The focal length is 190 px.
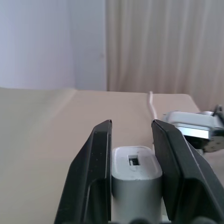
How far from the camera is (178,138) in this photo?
0.249ft

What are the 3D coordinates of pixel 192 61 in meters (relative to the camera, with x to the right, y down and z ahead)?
(0.528, -0.332, 1.204)

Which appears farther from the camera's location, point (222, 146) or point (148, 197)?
point (222, 146)

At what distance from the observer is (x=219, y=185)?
60 mm

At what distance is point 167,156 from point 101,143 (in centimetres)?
2.7

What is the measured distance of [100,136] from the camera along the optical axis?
0.263 ft

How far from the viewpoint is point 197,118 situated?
0.189m

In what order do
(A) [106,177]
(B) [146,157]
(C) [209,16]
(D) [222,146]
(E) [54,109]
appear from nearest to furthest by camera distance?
1. (A) [106,177]
2. (B) [146,157]
3. (D) [222,146]
4. (E) [54,109]
5. (C) [209,16]

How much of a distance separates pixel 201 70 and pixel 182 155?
1.308m

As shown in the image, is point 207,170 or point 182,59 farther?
point 182,59

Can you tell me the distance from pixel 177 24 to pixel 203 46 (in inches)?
8.29

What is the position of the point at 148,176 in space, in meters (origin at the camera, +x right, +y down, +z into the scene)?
(0.015, 0.026, 0.073)

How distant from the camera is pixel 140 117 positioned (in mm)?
476

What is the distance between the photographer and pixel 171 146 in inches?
2.80

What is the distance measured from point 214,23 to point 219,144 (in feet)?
3.593

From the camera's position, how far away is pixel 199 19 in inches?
42.92

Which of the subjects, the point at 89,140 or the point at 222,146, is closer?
the point at 89,140

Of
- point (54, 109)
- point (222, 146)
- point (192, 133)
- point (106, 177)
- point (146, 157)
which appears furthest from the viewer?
point (54, 109)

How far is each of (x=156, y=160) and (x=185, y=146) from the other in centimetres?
1.7

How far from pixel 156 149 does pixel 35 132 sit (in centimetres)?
38.9

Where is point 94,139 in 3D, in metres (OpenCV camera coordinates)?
(-0.007, 0.012, 0.078)

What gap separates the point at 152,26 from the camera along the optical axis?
3.914 feet

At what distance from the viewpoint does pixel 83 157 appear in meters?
0.069
